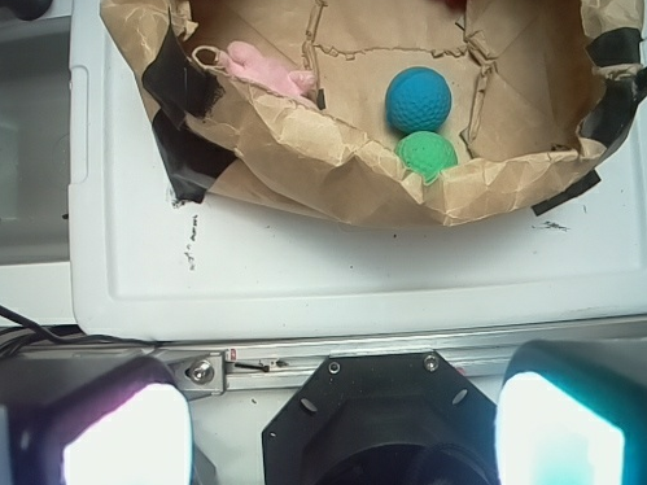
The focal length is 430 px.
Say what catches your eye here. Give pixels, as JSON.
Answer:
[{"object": "blue ball", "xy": [418, 101]}, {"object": "green ball", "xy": [428, 156]}]

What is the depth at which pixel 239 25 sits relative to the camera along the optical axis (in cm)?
28.3

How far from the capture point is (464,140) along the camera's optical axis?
27.9cm

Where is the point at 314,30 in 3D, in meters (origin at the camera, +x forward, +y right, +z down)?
(0.283, -0.006, -0.143)

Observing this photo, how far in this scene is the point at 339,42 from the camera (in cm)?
28.2

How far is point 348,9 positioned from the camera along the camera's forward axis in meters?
0.283

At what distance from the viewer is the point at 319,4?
283 mm

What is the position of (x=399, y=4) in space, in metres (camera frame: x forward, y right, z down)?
(0.282, 0.052, -0.162)

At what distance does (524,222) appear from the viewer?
0.942 feet

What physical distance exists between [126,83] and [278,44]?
111mm

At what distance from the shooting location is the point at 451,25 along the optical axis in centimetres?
28.1

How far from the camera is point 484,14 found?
280 mm
